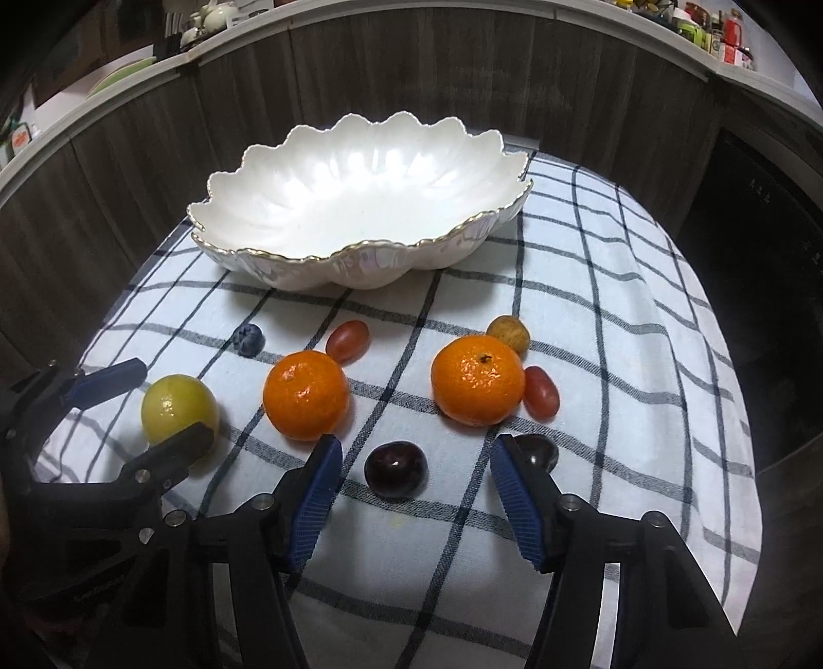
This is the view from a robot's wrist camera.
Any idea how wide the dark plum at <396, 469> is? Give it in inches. Approx. 1.1 in
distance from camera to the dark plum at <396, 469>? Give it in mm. Approx. 128 mm
